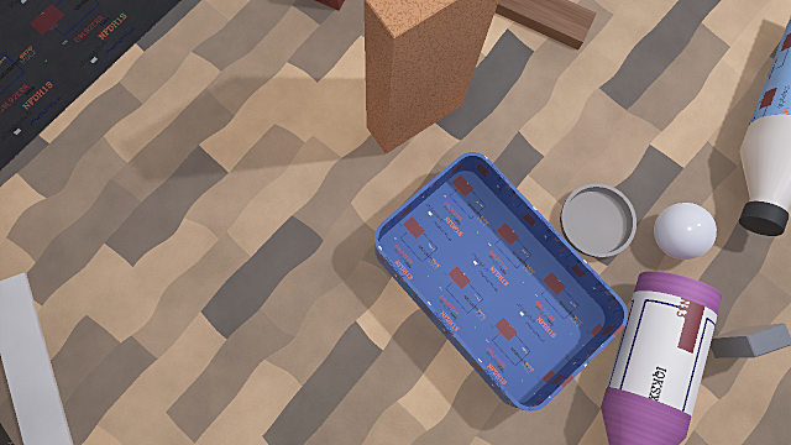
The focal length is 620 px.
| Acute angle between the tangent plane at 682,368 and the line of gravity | 80 deg |
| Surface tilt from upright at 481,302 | 90 deg |
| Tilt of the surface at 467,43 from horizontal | 90 deg |
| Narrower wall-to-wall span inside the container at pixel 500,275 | 10.0 centimetres |
